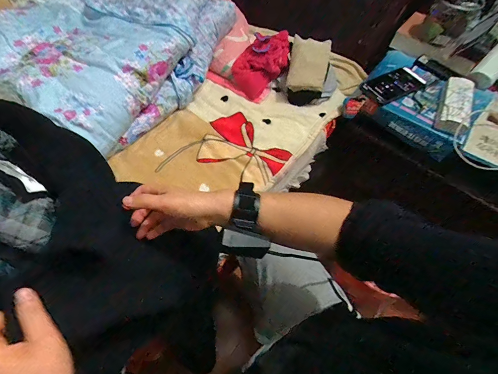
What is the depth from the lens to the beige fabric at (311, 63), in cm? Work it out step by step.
Opposite edges: (310, 38), (301, 90)
Real span parallel to the image plane ≈ 13.7 cm
Span in the image = √((310 − 301)² + (90 − 38)²) = 53 px
Focal length ≈ 290 px
Distance from the camera = focal length × real span / span in the image = 290 × 13.7 / 53 = 75.0 cm
